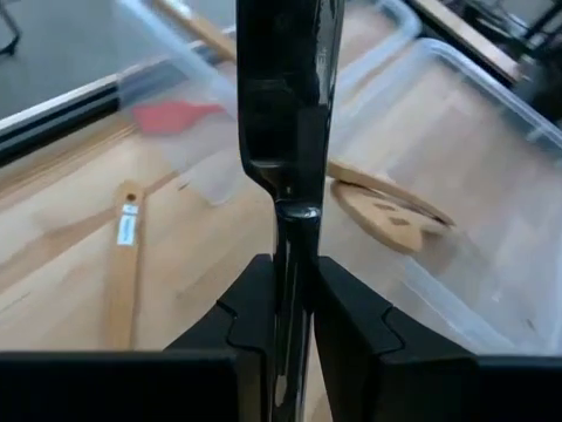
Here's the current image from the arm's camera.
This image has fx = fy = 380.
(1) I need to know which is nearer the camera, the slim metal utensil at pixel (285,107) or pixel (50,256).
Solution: The slim metal utensil at pixel (285,107).
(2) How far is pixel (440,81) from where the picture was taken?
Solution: Roughly 25.5 in.
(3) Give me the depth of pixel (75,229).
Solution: Roughly 12.4 in.
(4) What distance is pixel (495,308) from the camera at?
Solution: Roughly 16.8 in.
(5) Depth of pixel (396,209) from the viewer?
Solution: Roughly 9.5 in.
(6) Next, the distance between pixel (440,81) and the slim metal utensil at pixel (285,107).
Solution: Roughly 25.7 in.
